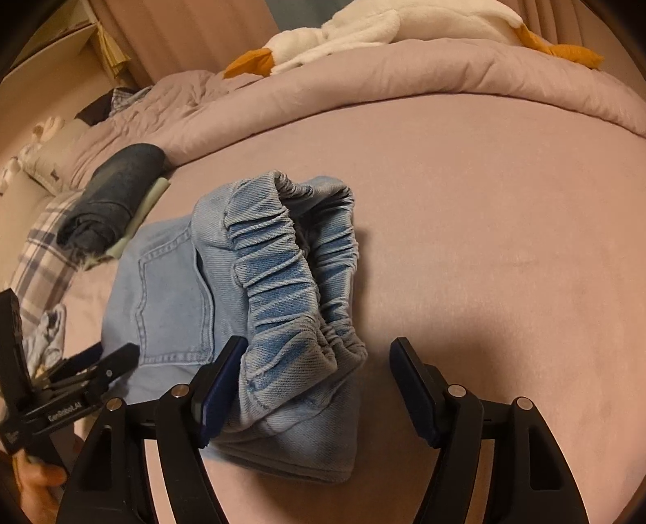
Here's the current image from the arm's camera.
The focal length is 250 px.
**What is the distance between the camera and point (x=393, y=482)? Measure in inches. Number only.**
2.8

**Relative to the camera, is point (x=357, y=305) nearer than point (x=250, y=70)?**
yes

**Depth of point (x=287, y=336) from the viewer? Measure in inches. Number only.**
3.1

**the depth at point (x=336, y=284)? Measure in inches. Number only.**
4.2

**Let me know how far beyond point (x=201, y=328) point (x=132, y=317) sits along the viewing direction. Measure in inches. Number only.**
1.2

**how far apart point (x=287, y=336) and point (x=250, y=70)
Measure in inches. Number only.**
24.0

